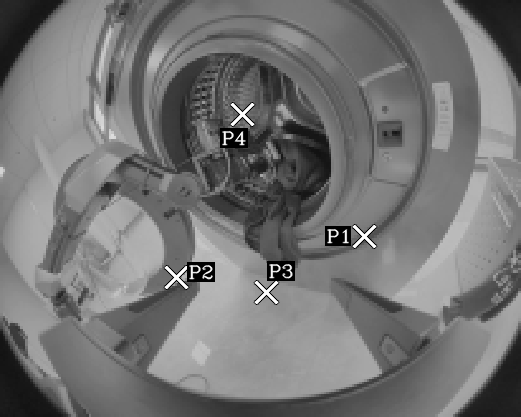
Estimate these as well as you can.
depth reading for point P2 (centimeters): 38.4
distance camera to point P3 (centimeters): 48.9
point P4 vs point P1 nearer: point P1
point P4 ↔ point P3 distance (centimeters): 64.7
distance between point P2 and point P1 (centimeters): 50.3
